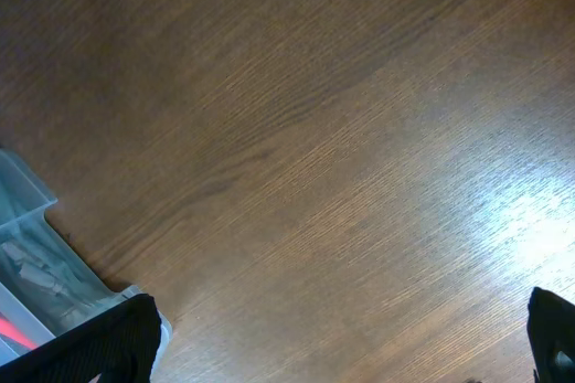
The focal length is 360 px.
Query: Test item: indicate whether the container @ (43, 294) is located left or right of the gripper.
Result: Left
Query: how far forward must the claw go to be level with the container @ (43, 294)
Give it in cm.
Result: 18.1 cm
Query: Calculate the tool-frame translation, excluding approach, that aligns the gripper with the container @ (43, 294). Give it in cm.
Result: Left by 26.5 cm, then down by 15.8 cm
